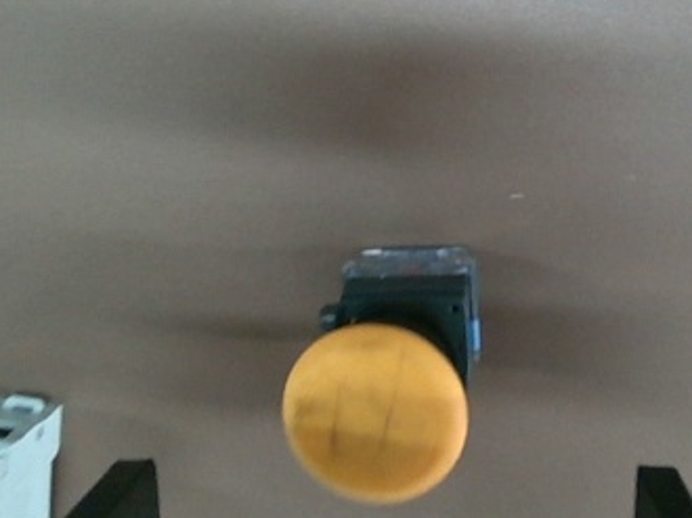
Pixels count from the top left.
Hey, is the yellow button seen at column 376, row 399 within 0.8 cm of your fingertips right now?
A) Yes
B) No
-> B
